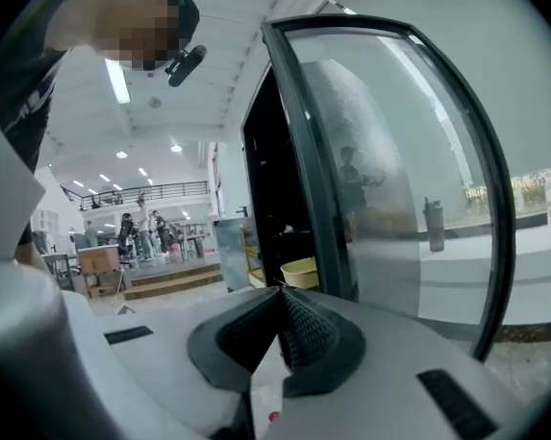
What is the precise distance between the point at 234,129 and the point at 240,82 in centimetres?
83.1

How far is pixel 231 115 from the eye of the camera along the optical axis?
7.700 ft

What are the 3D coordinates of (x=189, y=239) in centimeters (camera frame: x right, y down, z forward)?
(-178.2, 42.0, 279.6)

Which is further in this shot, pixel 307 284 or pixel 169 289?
pixel 169 289

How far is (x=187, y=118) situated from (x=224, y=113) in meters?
0.769

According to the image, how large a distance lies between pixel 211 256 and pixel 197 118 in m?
2.695

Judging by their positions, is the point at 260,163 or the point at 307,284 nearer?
the point at 307,284

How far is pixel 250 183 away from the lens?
49.1 centimetres

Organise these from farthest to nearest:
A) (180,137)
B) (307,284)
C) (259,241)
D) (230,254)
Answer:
1. (180,137)
2. (230,254)
3. (259,241)
4. (307,284)

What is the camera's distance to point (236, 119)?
2.238 metres

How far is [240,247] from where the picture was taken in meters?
1.647

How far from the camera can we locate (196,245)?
9.536 ft

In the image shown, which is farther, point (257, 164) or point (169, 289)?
point (169, 289)

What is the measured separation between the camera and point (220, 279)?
2008 mm

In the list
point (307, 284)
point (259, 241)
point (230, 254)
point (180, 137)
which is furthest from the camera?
point (180, 137)

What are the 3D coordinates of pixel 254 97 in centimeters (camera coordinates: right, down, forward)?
(-6.9, -37.7, 36.2)

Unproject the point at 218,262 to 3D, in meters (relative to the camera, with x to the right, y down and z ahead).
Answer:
(-0.969, 0.733, 2.364)

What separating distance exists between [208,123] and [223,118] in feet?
1.163

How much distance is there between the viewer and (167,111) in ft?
6.356

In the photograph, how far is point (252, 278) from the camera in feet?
5.021

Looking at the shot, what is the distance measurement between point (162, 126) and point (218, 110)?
1254 millimetres

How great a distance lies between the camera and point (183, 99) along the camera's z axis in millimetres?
1807

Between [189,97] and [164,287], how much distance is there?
3.006 m
